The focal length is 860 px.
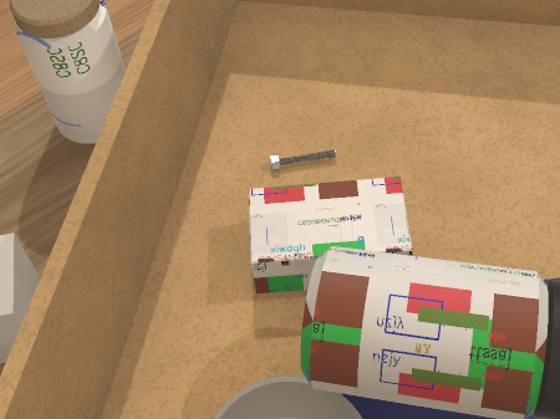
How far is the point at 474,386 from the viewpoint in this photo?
40.8 cm

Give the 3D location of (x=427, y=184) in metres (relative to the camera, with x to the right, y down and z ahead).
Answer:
(0.098, -0.017, 0.575)

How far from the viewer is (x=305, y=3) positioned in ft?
2.232

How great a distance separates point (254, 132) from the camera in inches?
24.08

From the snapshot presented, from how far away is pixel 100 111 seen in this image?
58.9 centimetres

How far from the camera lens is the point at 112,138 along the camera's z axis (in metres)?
0.463

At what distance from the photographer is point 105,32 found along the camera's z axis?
0.553m

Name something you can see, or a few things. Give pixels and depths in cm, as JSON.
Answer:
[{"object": "box", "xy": [320, 225], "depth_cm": 51.6}]

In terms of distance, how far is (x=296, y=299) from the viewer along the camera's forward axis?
532 millimetres

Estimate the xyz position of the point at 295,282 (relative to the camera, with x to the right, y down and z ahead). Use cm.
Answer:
(0.9, 4.5, 52.6)

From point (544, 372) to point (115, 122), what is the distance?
0.256 m

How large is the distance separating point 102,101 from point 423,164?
8.78 inches

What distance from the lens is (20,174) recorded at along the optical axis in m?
0.609
